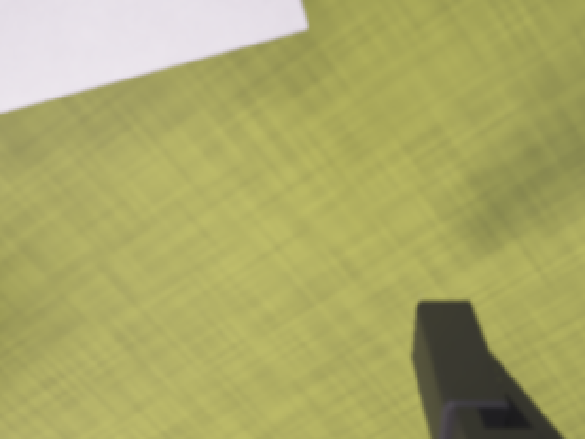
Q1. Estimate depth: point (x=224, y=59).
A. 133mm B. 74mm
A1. A.

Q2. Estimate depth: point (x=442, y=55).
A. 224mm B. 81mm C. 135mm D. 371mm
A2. C.

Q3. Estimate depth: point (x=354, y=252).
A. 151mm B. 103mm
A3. A.

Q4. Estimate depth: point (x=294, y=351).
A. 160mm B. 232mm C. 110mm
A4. A.

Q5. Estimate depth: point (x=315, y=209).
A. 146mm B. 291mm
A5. A.

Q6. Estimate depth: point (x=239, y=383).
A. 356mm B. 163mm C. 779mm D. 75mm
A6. B.

